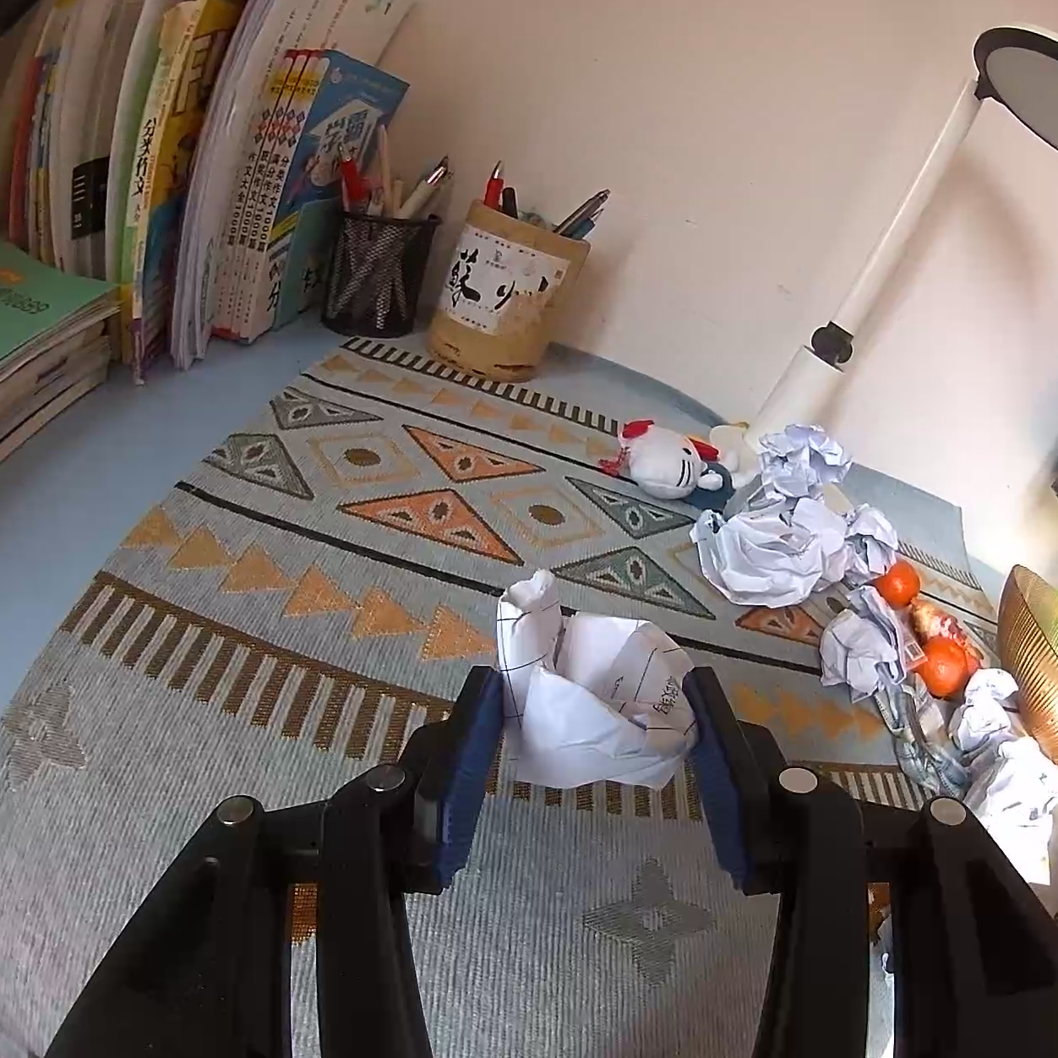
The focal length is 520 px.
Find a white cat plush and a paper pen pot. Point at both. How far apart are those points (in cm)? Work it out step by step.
White cat plush: pixel (662, 460), depth ≈ 30.1 cm
Paper pen pot: pixel (511, 274), depth ≈ 31.9 cm
Difference in the image plane ≈ 16.7 cm
Depth difference = 31.9 - 30.1 = 1.8 cm
Distance = √(difference in the image plane² + depth difference²) = √(16.7² + 1.8²) = 16.8 cm
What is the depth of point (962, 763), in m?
0.234
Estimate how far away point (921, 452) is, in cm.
50.5
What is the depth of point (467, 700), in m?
0.104
